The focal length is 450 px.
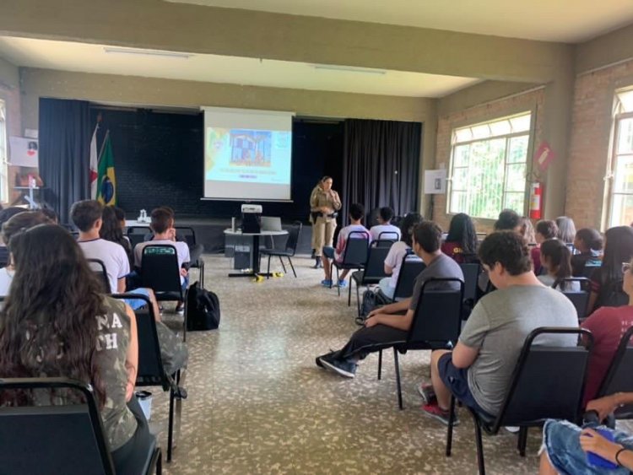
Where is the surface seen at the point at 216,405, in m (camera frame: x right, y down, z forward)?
(-0.57, 0.95, 2.54)

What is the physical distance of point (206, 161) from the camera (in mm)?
7867

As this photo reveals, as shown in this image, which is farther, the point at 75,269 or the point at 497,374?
the point at 497,374

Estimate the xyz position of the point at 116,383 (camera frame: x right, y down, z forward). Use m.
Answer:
(-0.55, 0.40, 1.23)

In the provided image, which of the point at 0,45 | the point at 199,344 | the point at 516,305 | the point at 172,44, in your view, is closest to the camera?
the point at 516,305

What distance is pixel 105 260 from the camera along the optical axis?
275cm

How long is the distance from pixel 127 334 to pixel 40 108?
7.87m

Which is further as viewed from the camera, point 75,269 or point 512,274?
point 512,274

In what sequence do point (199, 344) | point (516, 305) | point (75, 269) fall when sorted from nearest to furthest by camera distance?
1. point (75, 269)
2. point (516, 305)
3. point (199, 344)

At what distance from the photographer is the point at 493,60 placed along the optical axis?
5293mm

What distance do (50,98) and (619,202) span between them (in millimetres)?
8434

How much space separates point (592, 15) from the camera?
4520 mm

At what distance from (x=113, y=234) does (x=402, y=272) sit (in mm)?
2249

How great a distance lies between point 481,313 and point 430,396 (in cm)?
103

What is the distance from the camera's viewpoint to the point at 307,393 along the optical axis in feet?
8.91

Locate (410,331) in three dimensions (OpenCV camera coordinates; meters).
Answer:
(0.51, 0.52, 2.45)

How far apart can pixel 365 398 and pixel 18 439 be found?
1.98 m

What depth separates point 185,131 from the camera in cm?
883

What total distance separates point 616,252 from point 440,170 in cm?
602

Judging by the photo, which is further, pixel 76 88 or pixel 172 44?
pixel 76 88

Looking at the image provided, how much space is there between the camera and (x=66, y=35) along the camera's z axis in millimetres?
4336

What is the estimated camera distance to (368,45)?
5.02 m

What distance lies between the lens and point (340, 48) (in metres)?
4.95
